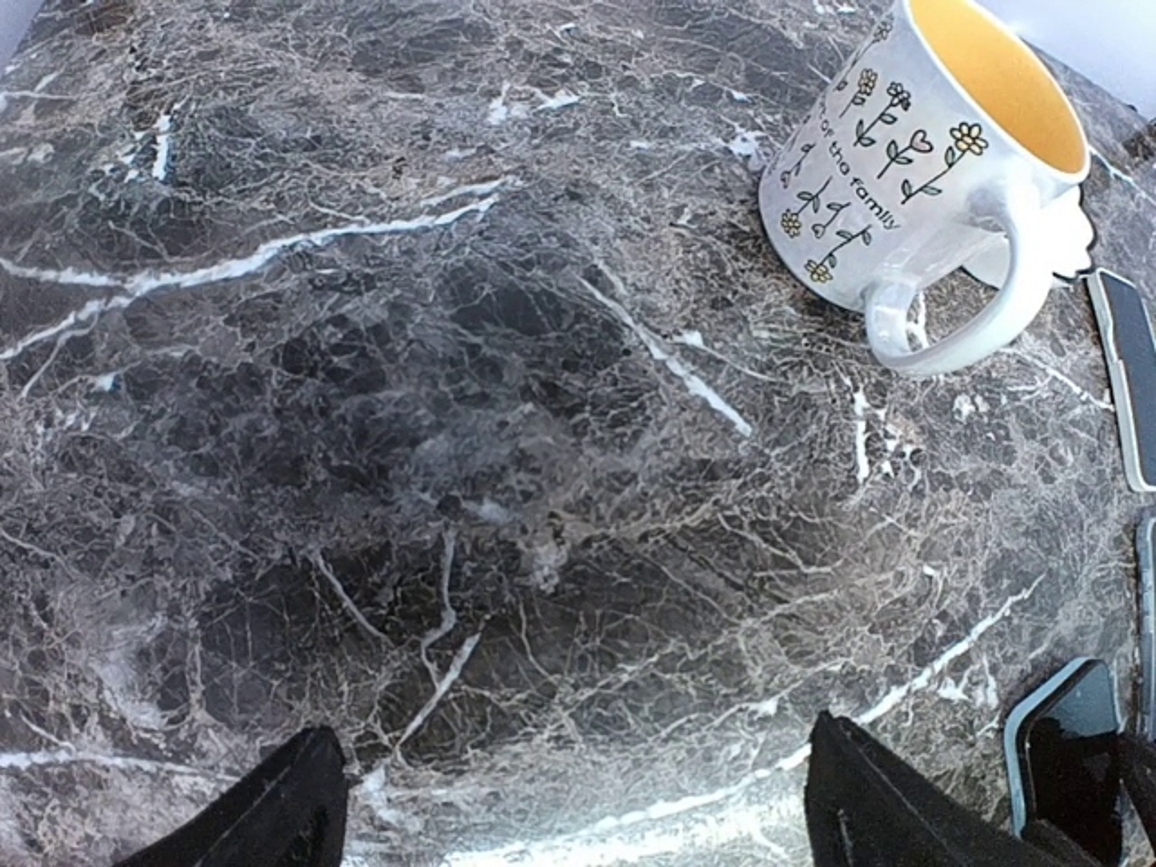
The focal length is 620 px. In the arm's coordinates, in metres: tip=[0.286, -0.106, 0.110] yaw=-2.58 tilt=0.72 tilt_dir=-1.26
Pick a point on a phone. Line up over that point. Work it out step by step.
Phone: pixel (1061, 750)
Going straight down, the gripper lands at: (508, 688)
Gap right in the image ≈ 0.251 m
Gap up in the image ≈ -0.063 m
Image right, in the arm's axes = (cos(yaw), sin(yaw)) = (cos(-2.58), sin(-2.58)) = (-0.846, -0.533)
Image up, in the arm's axes = (-sin(yaw), cos(yaw)) = (0.533, -0.846)
Move = gap right * image right + gap up * image up = 0.251 * (-0.846, -0.533) + (-0.063) * (0.533, -0.846) = (-0.246, -0.080) m
Target = tip + move = (0.286, -0.106) + (-0.246, -0.080) = (0.040, -0.186) m
Distance to move = sqrt((-0.246)^2 + (-0.080)^2) = 0.259 m
Lined up to begin with (within 0.02 m)? 0.259 >= 0.02, so no
